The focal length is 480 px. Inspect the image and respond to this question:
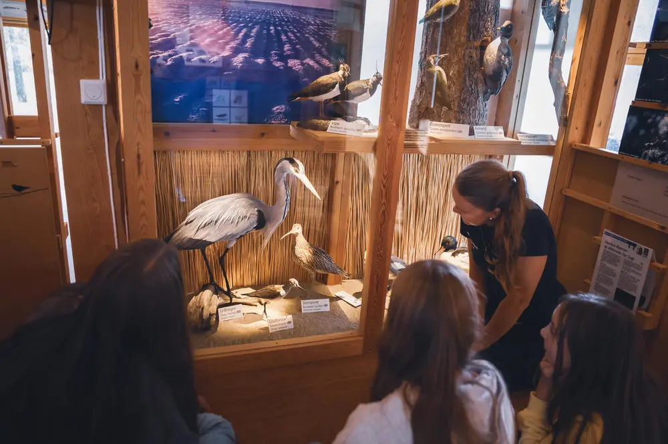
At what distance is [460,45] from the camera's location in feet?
6.82

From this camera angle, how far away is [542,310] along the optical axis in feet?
6.12

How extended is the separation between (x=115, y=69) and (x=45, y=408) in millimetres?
1417

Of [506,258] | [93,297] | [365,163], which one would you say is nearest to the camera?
[93,297]

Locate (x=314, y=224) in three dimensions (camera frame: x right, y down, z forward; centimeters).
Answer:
(-10, 1, 236)

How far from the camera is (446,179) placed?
2461mm

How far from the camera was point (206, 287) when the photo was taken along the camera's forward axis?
7.22ft

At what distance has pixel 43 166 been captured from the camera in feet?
5.99

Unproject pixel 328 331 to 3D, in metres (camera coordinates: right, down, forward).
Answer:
(-0.02, 0.51, 2.22)

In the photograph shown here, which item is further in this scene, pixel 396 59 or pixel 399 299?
pixel 396 59

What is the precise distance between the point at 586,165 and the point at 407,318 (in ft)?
5.45

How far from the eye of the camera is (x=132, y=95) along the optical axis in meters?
1.61

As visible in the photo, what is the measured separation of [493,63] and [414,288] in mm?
1484

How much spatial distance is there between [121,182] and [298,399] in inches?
45.3

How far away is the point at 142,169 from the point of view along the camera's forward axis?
1.69 m

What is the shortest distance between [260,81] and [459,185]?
937mm

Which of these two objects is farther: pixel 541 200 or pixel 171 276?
pixel 541 200

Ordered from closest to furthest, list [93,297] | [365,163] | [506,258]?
[93,297] < [506,258] < [365,163]

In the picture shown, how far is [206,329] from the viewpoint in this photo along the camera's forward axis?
210 centimetres

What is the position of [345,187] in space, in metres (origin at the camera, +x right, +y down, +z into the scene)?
(0.05, -0.17, 2.32)

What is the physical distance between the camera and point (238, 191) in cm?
215

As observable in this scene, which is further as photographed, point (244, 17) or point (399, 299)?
point (244, 17)

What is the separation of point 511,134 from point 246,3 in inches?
51.8
